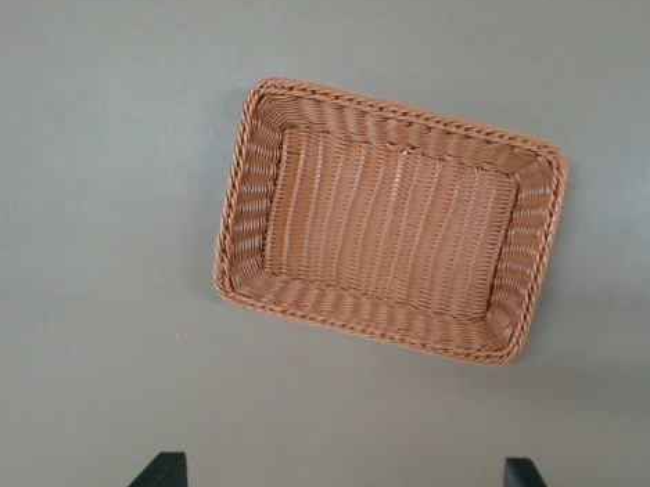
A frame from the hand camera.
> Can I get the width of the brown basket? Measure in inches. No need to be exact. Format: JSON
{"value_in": 10}
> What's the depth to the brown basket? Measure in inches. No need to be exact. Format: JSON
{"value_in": 24}
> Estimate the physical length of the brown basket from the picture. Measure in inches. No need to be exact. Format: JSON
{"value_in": 13}
